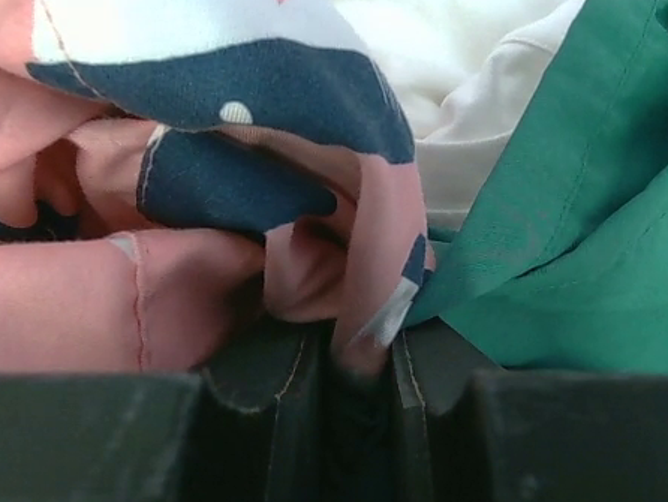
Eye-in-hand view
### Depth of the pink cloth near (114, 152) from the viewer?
Approx. 90 millimeters

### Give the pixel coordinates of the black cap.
I can't see the black cap here.

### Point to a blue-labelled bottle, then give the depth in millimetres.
The camera can't see the blue-labelled bottle from here.

